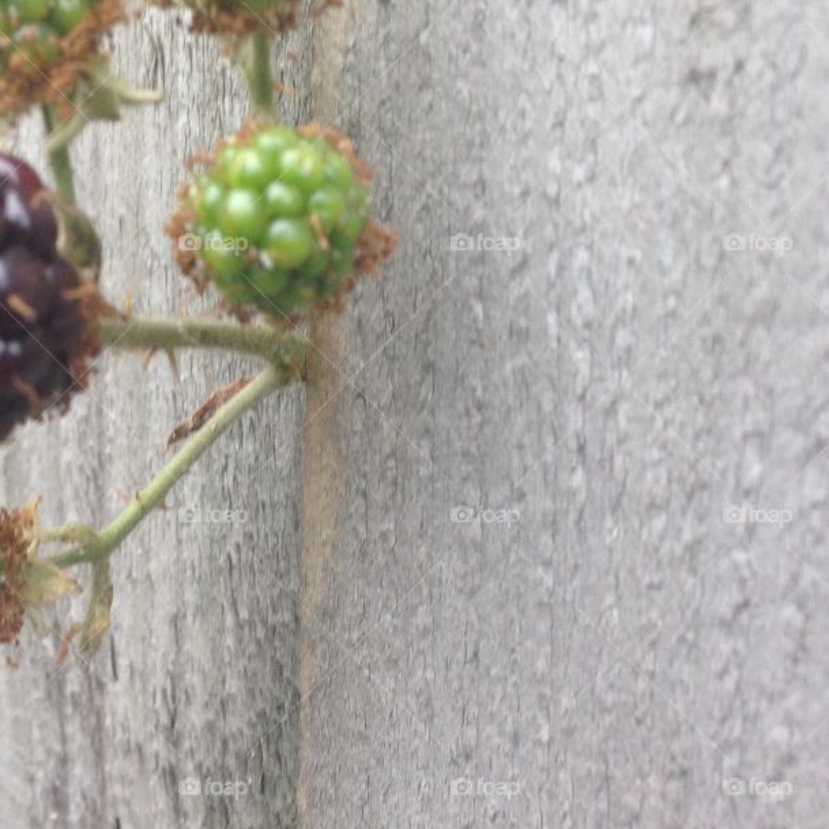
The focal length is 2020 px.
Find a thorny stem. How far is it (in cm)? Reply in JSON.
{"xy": [174, 468], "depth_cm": 15.2}
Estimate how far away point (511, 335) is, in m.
0.151
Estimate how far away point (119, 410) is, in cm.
18.9
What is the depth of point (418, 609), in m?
0.164
